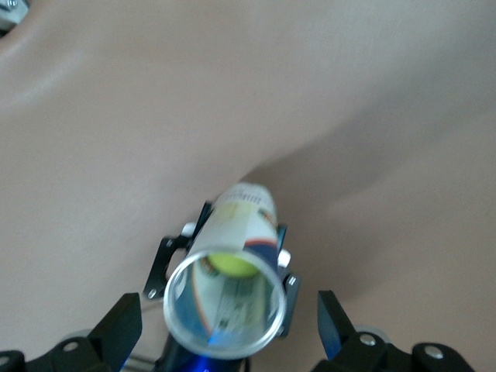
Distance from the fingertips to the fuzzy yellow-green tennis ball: 0.05 metres.
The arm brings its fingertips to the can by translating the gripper 0.01 metres to the left, 0.02 metres down and 0.04 metres forward.
